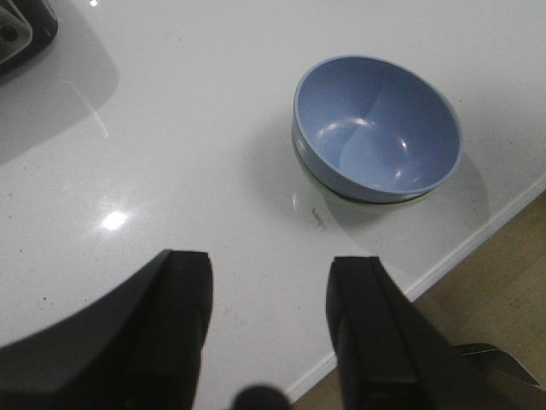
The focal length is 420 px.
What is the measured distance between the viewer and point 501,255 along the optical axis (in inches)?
41.80

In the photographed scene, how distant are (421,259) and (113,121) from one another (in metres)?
0.314

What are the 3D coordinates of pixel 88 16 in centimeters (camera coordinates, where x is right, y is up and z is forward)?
(-21.1, 19.3, 48.1)

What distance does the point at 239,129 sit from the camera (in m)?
0.406

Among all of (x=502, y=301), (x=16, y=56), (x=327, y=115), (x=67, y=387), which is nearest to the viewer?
(x=67, y=387)

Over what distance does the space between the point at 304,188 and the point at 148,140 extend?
159mm

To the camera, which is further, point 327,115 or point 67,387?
point 327,115

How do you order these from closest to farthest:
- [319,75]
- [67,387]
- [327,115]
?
[67,387]
[319,75]
[327,115]

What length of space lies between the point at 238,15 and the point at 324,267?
0.980 feet

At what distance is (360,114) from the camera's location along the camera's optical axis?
0.377 m

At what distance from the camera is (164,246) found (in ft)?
1.170

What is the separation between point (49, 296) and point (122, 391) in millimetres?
312

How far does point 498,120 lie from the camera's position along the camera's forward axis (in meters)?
0.399

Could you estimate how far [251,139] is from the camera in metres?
0.400

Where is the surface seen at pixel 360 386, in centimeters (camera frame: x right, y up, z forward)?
(1.6, -3.7, 7.7)

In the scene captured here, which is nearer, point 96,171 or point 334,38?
point 96,171

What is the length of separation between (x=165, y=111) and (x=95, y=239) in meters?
0.140

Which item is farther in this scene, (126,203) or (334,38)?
(334,38)

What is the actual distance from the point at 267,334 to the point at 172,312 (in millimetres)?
248

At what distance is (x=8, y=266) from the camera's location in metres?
0.355

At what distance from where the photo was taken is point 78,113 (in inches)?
16.60

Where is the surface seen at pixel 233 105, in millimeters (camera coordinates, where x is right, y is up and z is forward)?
(-40, 81, 419)

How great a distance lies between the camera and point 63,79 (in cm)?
44.2
